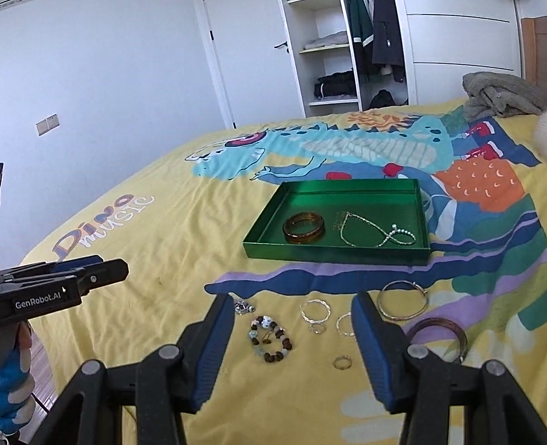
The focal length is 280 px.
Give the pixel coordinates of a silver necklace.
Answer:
(376, 230)

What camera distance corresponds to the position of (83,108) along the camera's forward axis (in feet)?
4.912

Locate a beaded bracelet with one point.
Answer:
[270,337]

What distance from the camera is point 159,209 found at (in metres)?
0.761

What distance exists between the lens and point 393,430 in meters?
0.191

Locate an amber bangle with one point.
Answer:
[304, 227]

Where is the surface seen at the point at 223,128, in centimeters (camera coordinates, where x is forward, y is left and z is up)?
(281.8, 54.7, 99.5)

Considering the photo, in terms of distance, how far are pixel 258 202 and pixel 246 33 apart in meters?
2.254

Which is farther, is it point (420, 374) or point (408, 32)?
point (408, 32)

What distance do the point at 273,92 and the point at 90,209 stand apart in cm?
194.6

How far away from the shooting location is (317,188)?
607 millimetres

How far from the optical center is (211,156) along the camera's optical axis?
1076mm

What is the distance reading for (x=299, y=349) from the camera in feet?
1.029

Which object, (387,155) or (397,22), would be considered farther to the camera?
(397,22)

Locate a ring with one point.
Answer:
[341,362]

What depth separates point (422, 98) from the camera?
134.5 cm

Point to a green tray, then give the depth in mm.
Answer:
[333, 255], 416 mm

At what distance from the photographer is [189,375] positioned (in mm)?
69

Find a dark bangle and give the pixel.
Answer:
[436, 333]

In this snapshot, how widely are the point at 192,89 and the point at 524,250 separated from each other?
2732 mm

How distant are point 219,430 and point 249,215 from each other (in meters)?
0.437

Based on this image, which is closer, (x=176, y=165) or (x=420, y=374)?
(x=420, y=374)

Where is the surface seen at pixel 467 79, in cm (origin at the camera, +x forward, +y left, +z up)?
(74.9, -71.7, 54.3)
